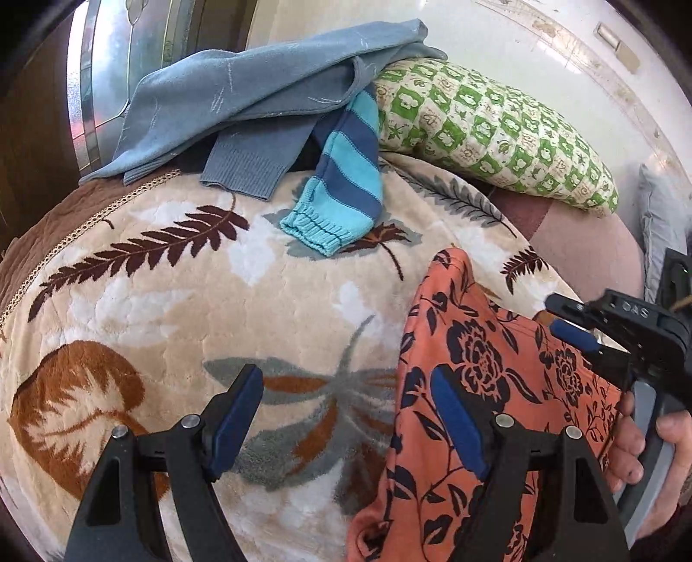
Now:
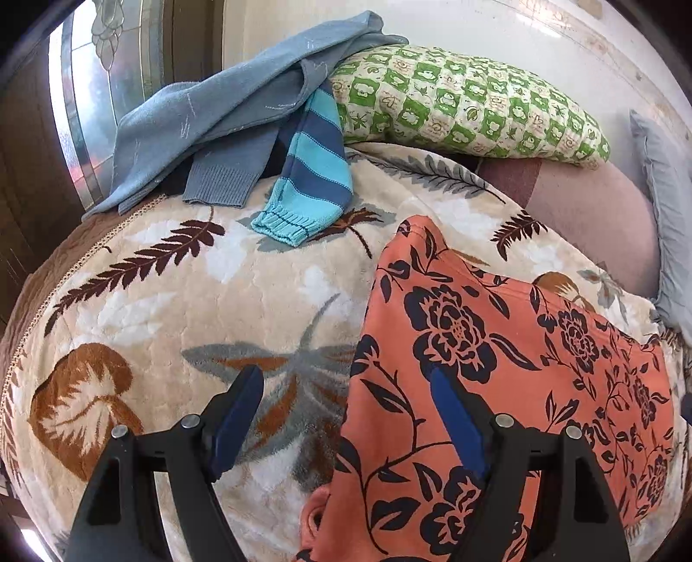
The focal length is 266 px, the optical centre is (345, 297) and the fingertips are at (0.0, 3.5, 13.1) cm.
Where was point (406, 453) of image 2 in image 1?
[443, 476]
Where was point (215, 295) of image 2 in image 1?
[241, 300]
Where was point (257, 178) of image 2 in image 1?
[285, 171]
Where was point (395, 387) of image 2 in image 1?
[437, 417]
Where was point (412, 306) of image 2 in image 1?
[452, 341]
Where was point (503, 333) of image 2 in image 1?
[515, 368]
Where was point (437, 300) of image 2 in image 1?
[470, 335]
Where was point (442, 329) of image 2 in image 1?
[473, 363]
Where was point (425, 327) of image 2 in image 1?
[460, 360]
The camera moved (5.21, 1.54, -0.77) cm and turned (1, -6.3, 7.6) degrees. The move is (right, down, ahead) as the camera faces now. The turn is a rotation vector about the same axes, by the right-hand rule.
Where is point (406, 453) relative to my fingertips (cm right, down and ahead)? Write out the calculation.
In image 1: (443, 476)
Lens distortion: too large to triangulate
Depth by eye: about 12.4 cm
Right of the camera: about 3.3 cm
Down from the camera: about 8.5 cm
From the fingertips = (right, down, depth) - fingertips = (3.3, 8.5, 12.4) - (0.0, 3.5, 13.1) = (3.3, 5.0, -0.7) cm
Is that point where the fingertips would close? no
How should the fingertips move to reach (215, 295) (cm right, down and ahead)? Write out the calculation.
In image 1: (241, 300)
Lens distortion: too large to triangulate
Depth by eye: about 19.9 cm
Right of the camera: about -10.6 cm
Down from the camera: about -0.1 cm
From the fingertips = (right, down, depth) - fingertips = (-10.6, -0.1, 19.9) - (0.0, 3.5, 13.1) = (-10.6, -3.6, 6.8) cm
Is that point where the fingertips would close? no
